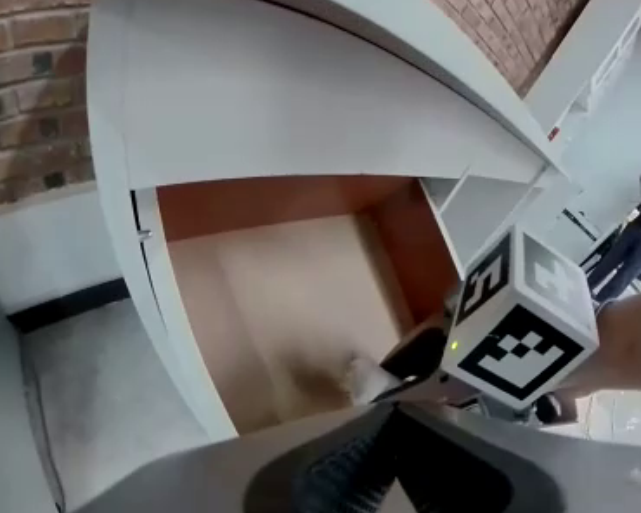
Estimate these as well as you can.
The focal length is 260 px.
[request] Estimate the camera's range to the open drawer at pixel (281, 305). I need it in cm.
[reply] Depth: 26.8 centimetres.
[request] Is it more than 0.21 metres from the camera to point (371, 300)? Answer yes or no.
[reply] Yes
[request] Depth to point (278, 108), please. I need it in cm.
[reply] It's 11.5 centimetres away.
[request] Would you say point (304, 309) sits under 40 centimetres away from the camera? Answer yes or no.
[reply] Yes
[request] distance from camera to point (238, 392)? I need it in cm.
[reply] Around 21.9 centimetres.
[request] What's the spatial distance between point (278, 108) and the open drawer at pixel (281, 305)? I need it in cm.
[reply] Just about 19.3 centimetres.
